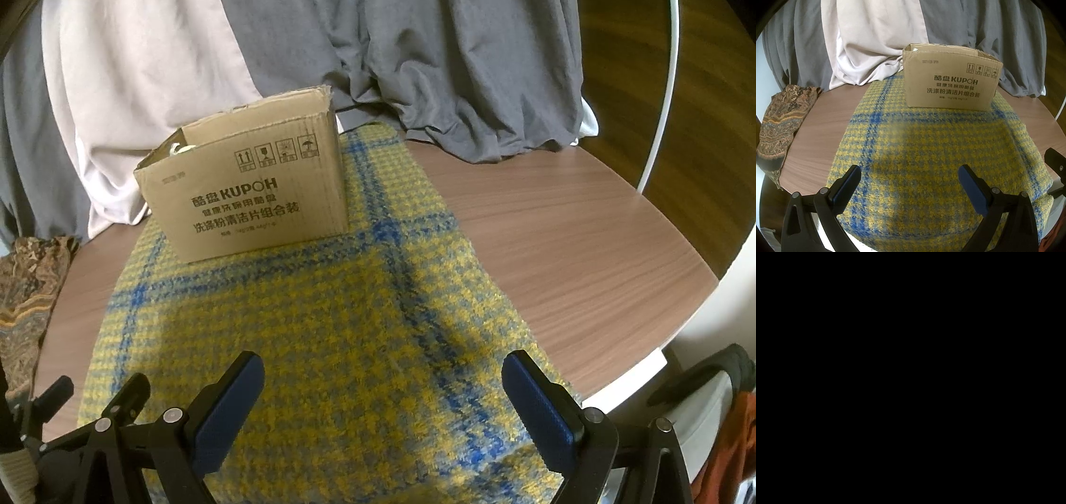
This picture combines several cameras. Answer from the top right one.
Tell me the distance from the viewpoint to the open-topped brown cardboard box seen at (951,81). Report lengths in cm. Estimated at 23.9 centimeters.
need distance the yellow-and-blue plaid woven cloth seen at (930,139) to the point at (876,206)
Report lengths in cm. Straight line: 16.0 centimeters.
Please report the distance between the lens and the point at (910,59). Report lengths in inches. 8.4 inches.
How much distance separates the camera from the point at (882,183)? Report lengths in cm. Depth: 18.4 centimeters.
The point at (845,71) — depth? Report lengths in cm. Maybe 38.6 centimeters.
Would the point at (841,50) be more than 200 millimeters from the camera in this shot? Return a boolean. true
